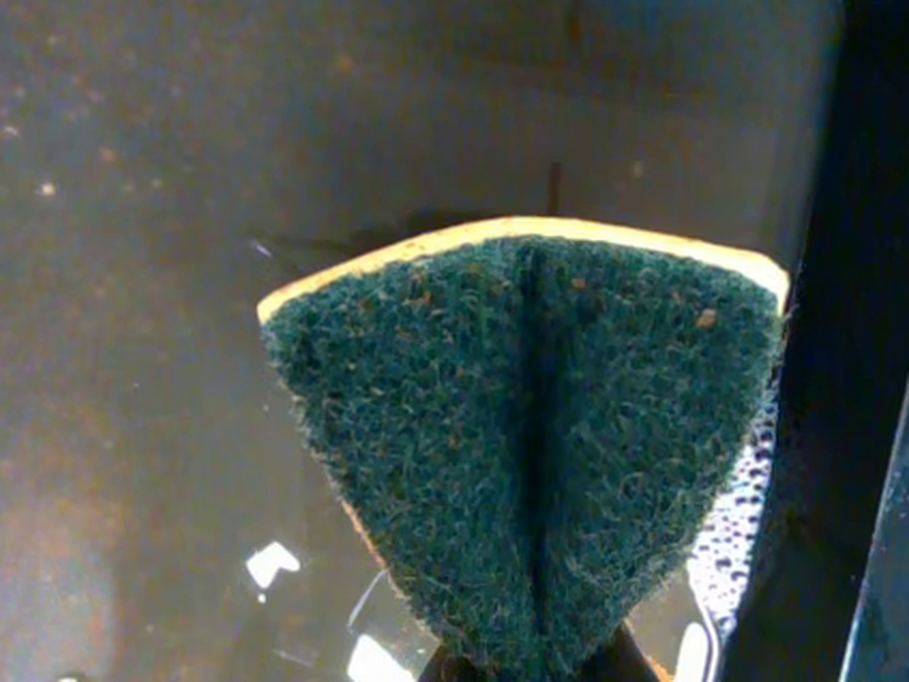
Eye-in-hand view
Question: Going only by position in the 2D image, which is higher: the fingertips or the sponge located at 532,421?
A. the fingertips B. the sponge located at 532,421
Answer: B. the sponge located at 532,421

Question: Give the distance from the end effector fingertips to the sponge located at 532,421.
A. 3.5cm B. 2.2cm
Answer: A. 3.5cm

